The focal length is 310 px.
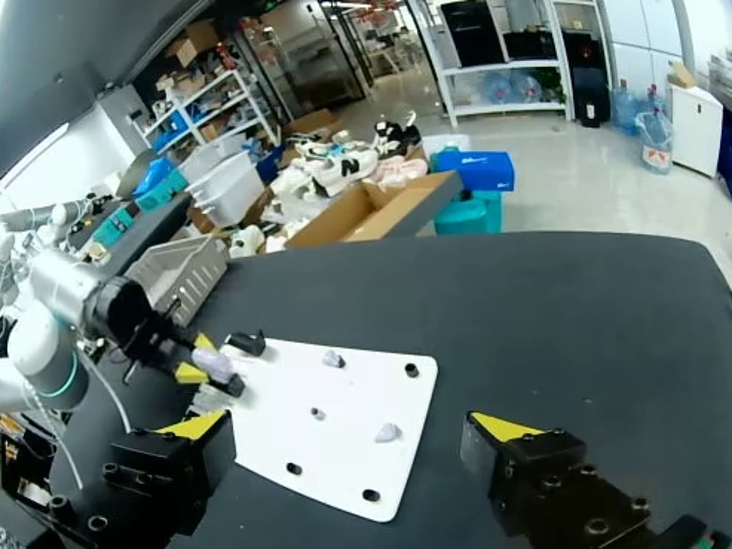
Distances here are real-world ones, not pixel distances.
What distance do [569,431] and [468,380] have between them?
4.20 inches

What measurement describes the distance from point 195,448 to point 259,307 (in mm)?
404

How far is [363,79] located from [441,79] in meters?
2.72

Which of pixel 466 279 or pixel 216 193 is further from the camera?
pixel 216 193

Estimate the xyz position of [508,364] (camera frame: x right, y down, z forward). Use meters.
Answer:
(0.133, 0.081, 0.261)

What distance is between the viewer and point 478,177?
119.9 cm

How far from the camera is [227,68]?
2643 millimetres

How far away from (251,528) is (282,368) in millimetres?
187

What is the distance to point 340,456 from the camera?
244 mm

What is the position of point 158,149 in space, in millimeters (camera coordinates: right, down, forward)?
(-3195, -2058, 3844)

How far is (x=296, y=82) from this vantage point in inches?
131.48

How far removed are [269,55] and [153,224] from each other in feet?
8.92

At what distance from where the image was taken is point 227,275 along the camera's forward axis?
0.57 metres

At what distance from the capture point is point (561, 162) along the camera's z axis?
1.77m

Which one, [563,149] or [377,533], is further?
[563,149]

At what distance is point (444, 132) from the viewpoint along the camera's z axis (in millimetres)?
2653

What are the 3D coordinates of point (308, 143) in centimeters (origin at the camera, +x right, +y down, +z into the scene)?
(-25.5, -60.2, 132.1)

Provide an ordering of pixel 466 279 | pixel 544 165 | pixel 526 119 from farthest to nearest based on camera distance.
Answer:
pixel 526 119
pixel 544 165
pixel 466 279

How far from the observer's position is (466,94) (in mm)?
2561

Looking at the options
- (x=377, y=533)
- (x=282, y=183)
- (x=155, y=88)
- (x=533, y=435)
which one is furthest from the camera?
(x=155, y=88)

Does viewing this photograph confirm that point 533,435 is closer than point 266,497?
Yes

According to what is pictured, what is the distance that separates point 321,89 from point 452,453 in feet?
19.17

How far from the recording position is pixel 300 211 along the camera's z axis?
1036mm
